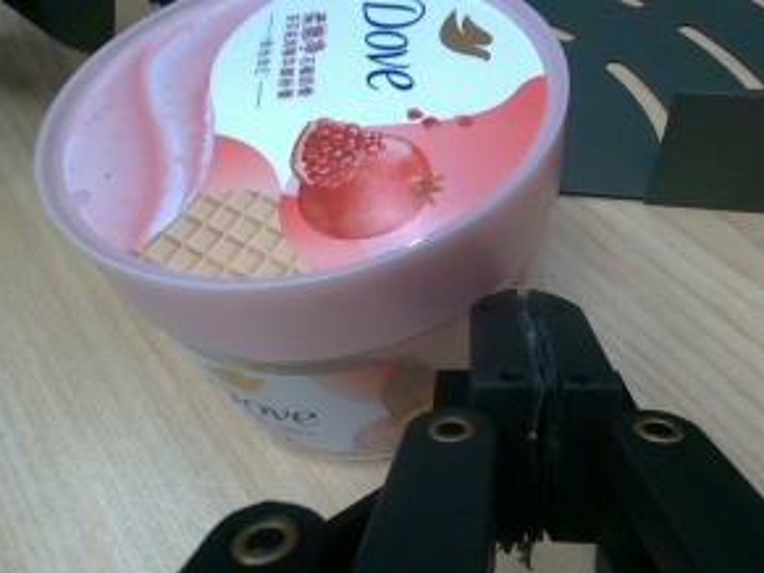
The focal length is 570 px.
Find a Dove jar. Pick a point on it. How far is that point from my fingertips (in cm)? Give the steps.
Where the fingertips would meet: pixel (508, 359), depth ≈ 11.2 cm
Dove jar: pixel (300, 148), depth ≈ 9.9 cm
Ahead = object depth − fingertip depth = 9.9 − 11.2 = -1.3 cm
Right of the fingertips ≈ -3.7 cm
Down from the fingertips ≈ -3.7 cm
Straight-line distance = √(ahead² + right² + down²) = √((-1.3)² + (-3.7)² + (-3.7)²) = 5.4 cm
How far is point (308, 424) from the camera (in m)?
0.12
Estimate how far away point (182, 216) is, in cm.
9.3
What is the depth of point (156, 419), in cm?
14.8
